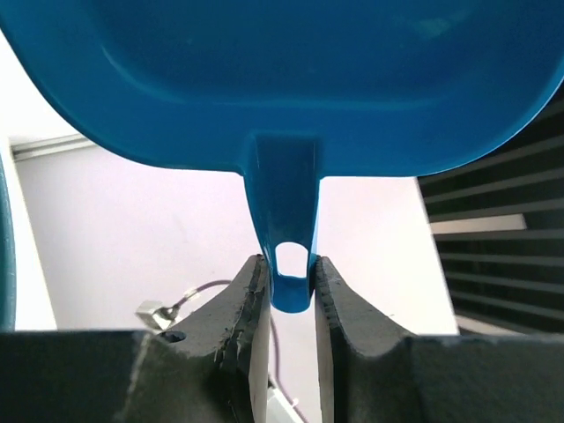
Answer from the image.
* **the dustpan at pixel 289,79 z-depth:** 4.5 inches.
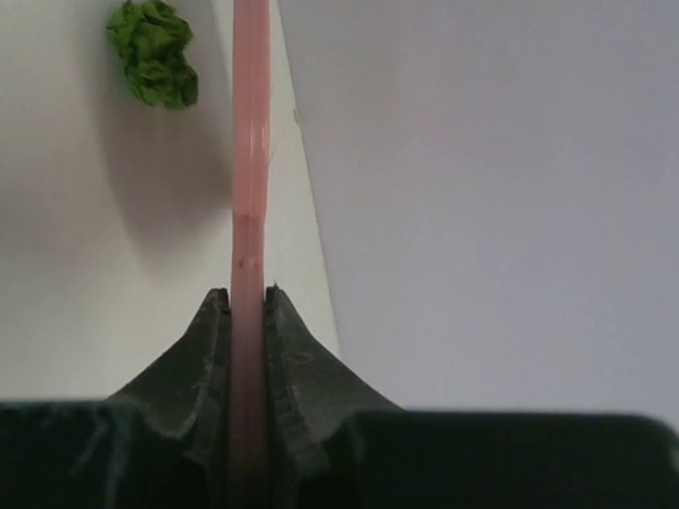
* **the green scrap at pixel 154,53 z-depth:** 8.1 inches.
